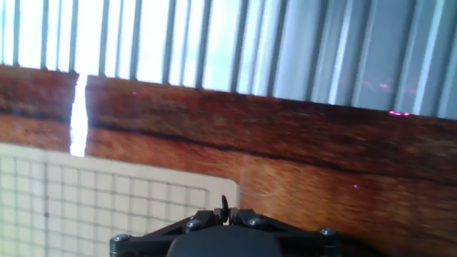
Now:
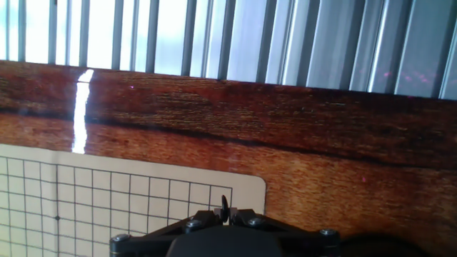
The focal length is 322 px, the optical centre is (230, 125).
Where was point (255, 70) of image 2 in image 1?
[228, 80]
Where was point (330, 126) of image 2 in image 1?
[297, 135]
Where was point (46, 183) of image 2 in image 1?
[35, 180]
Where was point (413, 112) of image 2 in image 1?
[372, 124]
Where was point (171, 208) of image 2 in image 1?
[151, 207]
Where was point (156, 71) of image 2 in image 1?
[138, 79]
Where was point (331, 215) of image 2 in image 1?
[300, 218]
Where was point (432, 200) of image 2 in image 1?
[389, 205]
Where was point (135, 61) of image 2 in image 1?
[119, 69]
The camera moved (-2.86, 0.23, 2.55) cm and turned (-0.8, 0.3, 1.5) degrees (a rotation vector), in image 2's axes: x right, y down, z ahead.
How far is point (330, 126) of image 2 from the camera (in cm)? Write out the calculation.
Match in image 1: (297, 135)
Lens distortion: small
Corrected for the turn = (297, 135) rotated by (0.8, -0.3, -1.5) degrees = (295, 129)
Shift in x = 295 − 330 = -35 px
Pixels from centre = 295 − 230 = 65 px
Depth = (focal length × move right − pixels from centre × move ahead) ÷ shift = (322 × (-2.86) − 65 × 2.55) ÷ (-35) = (-920.92 − 165.75) ÷ (-35) = -1086.67 ÷ (-35) = 31.0 cm
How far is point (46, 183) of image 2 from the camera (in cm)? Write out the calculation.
Match in image 1: (35, 180)
Lens distortion: small
Corrected for the turn = (35, 180) rotated by (0.8, -0.3, -1.5) degrees = (35, 181)
Shift in x = 35 − 46 = -11 px
Pixels from centre = 35 − 230 = -195 px
Depth = (focal length × move right − pixels from centre × move ahead) ÷ shift = (322 × (-2.86) − (-195) × 2.55) ÷ (-11) = (-920.92 − (-497.25)) ÷ (-11) = -423.67 ÷ (-11) = 38.5 cm
